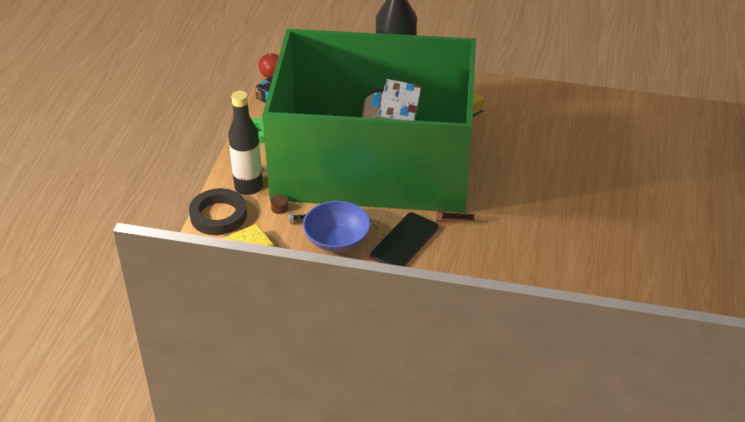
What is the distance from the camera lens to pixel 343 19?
3.899 meters

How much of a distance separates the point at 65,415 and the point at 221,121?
1173mm

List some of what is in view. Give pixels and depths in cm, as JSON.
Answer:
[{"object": "bottle", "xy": [244, 148], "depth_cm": 216.5}, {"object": "bowl", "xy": [336, 226], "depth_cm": 217.1}]

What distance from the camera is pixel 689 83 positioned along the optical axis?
3608mm

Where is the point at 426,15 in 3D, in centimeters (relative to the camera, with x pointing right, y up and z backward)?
(19.4, 70.1, -391.9)

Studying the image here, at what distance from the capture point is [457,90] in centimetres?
236.0

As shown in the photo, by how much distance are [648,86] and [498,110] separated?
1.313m

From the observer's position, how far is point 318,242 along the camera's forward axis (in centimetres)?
213.3

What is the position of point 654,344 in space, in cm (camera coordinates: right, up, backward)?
(45.4, -21.4, -175.8)

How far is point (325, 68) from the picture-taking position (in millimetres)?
2354

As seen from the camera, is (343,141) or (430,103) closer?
(343,141)

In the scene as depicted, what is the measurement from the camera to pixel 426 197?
2.188 m

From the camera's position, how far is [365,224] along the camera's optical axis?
84.36 inches

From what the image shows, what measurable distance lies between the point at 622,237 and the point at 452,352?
1.601ft

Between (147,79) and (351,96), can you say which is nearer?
(351,96)

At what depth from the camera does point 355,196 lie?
2.205 meters

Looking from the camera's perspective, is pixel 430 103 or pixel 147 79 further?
pixel 147 79

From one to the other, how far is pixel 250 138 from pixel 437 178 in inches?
14.88
